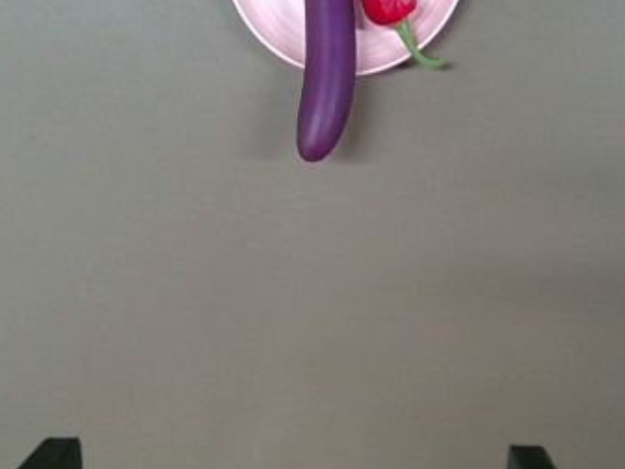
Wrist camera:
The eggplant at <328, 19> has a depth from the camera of 55.3 centimeters.
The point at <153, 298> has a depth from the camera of 69.0 centimeters.
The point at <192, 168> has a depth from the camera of 65.4 centimeters.
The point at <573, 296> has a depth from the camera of 64.7 centimeters.
